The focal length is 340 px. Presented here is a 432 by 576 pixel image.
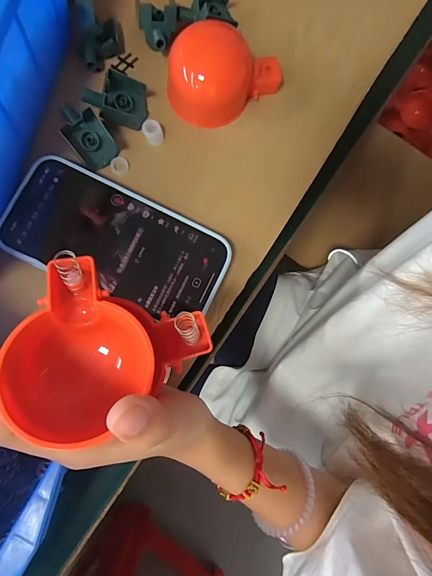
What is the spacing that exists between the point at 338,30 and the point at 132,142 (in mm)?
198

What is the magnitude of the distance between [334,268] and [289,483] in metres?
0.271

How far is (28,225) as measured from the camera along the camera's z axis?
0.734ft

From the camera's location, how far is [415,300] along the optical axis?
0.820 feet

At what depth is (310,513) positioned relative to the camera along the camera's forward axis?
233 mm

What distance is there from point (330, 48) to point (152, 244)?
22.7 centimetres

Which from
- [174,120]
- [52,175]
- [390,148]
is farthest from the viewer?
[390,148]

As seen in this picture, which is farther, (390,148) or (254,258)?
(390,148)

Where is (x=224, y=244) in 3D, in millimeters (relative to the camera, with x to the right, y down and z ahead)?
(4, -28, 240)

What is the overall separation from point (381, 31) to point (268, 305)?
0.864 ft

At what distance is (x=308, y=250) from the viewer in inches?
20.15

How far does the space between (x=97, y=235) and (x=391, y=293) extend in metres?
0.215

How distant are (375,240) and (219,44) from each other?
0.325 m

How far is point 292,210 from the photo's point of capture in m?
0.267

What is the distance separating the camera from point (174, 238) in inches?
9.34

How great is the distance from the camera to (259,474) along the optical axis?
21.7cm

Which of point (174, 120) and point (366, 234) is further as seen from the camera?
point (366, 234)

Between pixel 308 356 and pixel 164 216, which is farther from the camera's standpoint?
pixel 308 356

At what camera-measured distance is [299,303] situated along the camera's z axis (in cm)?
40.9

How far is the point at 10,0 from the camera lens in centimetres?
19.6

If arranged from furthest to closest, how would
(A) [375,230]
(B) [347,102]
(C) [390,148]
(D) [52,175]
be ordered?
(A) [375,230] > (C) [390,148] > (B) [347,102] > (D) [52,175]

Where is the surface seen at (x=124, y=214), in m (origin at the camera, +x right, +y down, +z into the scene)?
(-0.064, -0.049, 0.235)

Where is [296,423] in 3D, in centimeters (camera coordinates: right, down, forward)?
(8.3, 14.4, 35.3)
